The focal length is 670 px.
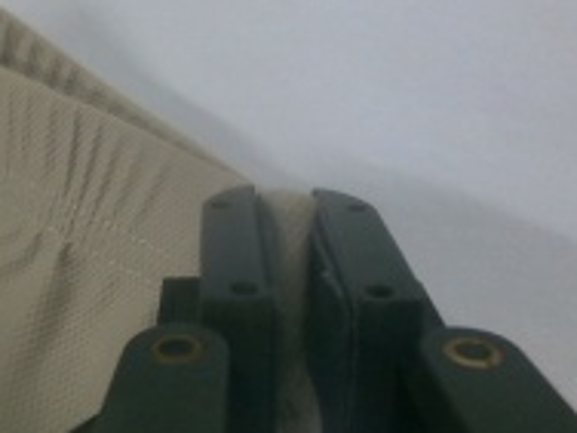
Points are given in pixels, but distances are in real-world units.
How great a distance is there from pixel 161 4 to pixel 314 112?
0.050 metres

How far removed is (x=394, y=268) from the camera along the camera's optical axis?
0.258 feet

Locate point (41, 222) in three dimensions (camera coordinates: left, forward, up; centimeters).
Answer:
(4.8, 12.4, -0.1)

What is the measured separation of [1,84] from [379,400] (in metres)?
0.104

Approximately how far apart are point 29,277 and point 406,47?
0.082 meters

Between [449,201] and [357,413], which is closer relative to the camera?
[357,413]

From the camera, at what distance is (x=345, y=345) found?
2.98 inches

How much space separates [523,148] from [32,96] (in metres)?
0.093

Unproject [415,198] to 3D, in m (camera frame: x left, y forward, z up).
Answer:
(-0.021, 0.114, 0.003)

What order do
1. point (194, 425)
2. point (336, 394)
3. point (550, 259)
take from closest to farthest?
point (194, 425), point (336, 394), point (550, 259)

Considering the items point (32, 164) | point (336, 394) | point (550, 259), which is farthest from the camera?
point (32, 164)

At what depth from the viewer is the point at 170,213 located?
0.375ft

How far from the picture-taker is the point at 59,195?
0.125 m

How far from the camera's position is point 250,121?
0.129 metres

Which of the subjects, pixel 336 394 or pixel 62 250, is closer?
pixel 336 394

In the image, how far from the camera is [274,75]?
0.132 m

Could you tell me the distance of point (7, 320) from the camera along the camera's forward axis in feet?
0.375

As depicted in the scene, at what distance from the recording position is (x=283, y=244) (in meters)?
0.098

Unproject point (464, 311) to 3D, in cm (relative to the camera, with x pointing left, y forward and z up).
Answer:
(-2.7, 10.5, -1.4)

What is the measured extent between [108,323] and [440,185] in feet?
0.197

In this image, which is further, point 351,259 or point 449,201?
point 449,201

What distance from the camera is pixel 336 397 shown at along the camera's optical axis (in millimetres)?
80

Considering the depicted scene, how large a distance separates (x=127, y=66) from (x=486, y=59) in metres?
0.074
